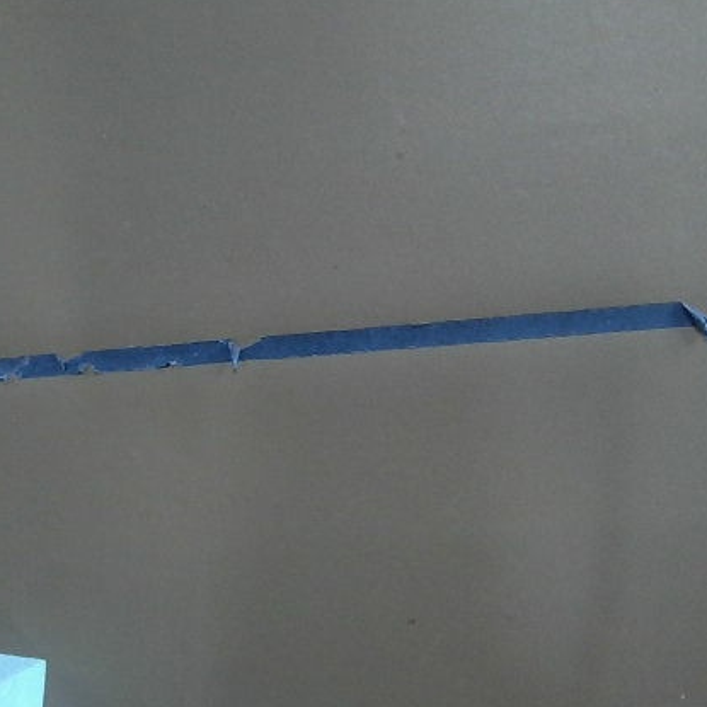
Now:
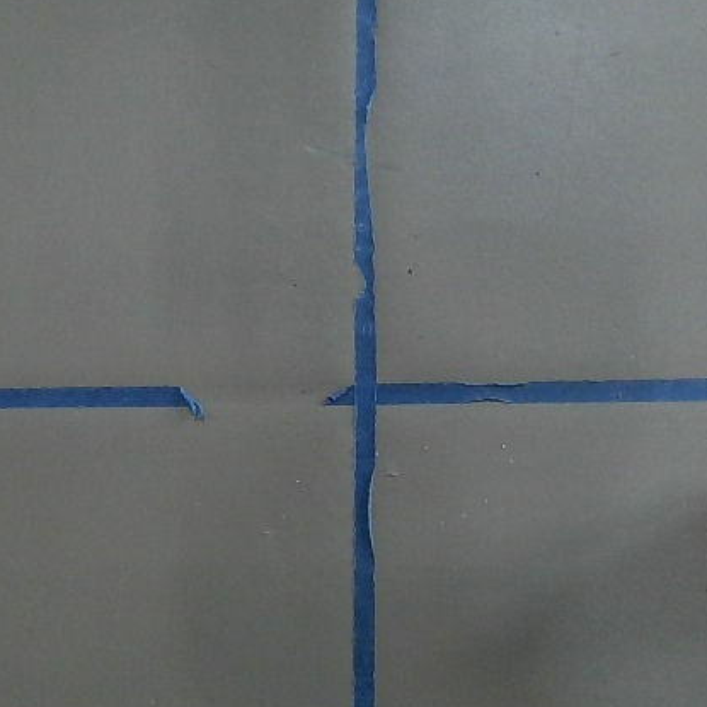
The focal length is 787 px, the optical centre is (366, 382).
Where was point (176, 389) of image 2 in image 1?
[676, 305]
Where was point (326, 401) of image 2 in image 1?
out of view
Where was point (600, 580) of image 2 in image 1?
out of view
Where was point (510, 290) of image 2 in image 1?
out of view
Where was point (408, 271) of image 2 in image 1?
out of view
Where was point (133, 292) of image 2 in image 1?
[606, 191]
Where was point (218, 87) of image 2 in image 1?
out of view
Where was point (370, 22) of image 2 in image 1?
out of view
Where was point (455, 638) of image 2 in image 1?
out of view
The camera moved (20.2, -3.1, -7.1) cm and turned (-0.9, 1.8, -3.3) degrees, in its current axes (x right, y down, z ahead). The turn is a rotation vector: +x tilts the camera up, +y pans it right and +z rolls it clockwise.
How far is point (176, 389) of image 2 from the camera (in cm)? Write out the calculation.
Same point in image 1: (676, 305)
Lens distortion: small
With the camera's turn undone = (676, 305) rotated by (0.9, -1.8, 3.3) degrees = (652, 311)
Parallax in x = 652 - 176 = 476 px
Pixels from centre = 652 - 366 = 286 px
Depth = (focal length × move right - pixels from centre × move ahead) / parallax = (787 × 20.2 - 286 × (-7.1)) / 476 = (15897.4 - (-2030.6)) / 476 = 17928 / 476 = 37.7 cm
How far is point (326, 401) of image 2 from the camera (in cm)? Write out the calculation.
Same point in image 1: out of view, so can't triangulate
Depth by eye ≈ 36.9 cm
